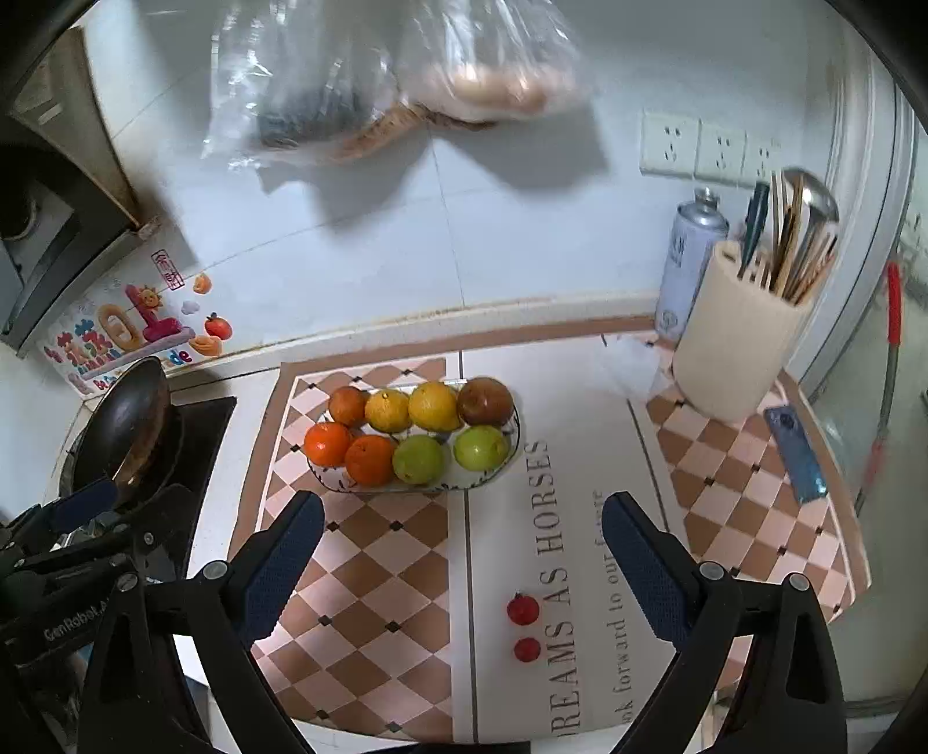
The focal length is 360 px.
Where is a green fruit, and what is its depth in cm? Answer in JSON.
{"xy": [481, 449], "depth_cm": 37.8}
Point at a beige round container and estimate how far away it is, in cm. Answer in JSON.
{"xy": [739, 333], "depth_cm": 30.8}
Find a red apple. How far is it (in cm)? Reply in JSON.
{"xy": [217, 325], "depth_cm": 53.5}
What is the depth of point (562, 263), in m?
0.486
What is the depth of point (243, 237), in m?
0.414
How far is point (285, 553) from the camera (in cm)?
8.3
